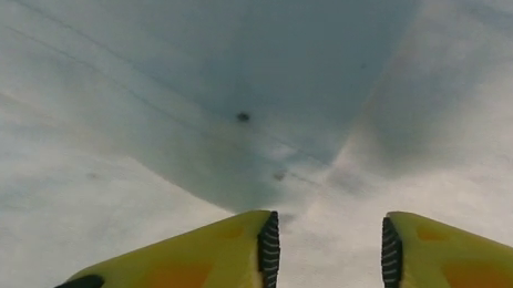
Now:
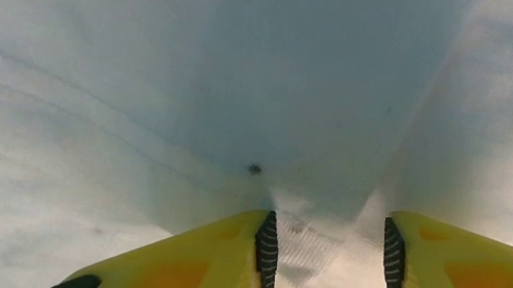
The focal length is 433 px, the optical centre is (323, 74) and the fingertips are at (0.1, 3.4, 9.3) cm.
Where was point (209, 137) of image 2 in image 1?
[205, 87]
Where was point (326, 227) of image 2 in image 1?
[306, 171]
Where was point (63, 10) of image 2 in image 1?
out of view
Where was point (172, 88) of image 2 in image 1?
[174, 40]
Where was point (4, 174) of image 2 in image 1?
[10, 118]
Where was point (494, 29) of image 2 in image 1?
[453, 0]
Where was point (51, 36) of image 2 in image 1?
out of view
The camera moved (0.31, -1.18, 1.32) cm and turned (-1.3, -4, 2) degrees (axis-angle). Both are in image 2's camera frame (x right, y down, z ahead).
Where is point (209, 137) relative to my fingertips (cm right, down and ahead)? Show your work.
In image 1: (205, 87)
Lens distortion: small
Without the rotation = (205, 87) rotated by (1.3, 4, -2) degrees = (237, 81)
Shift in y = 81 - 137 = -56 px
Pixels from centre = 81 - 74 = 7 px
Depth = (focal length · move down - pixels from centre · move ahead) / shift = (433 · (-1.18) - 7 · 1.32) / (-56) = (-510.94 - 9.24) / (-56) = -520.18 / (-56) = 9.3 cm
Right of the camera = (x - centre x) · depth / focal length = (209 - 323) · 9.3 / 433 = -2.4 cm
Down from the camera = (y - centre y) · depth / focal length = (137 - 74) · 9.3 / 433 = 1.4 cm
Offset = (right, down, depth) - fingertips = (-2.4, 1.4, 9.3) - (0.1, 3.4, 9.3) = (-2.5, -2.0, 0.0) cm
Between the fingers? no
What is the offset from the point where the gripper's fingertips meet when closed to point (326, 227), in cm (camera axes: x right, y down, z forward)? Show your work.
In image 1: (306, 171)
Lens distortion: small
Without the rotation = (306, 171) rotated by (1.3, 4, -2) degrees = (339, 161)
Shift in y = 161 - 227 = -66 px
Pixels from centre = 161 - 74 = 87 px
Depth = (focal length · move down - pixels from centre · move ahead) / shift = (433 · (-1.18) - 87 · 1.32) / (-66) = (-510.94 - 114.84) / (-66) = -625.78 / (-66) = 9.5 cm
Right of the camera = (x - centre x) · depth / focal length = (326 - 323) · 9.5 / 433 = 0.1 cm
Down from the camera = (y - centre y) · depth / focal length = (227 - 74) · 9.5 / 433 = 3.4 cm
Offset = (right, down, depth) - fingertips = (0.1, 3.4, 9.5) - (0.1, 3.4, 9.3) = (0.0, 0.0, 0.2) cm
Between the fingers? yes
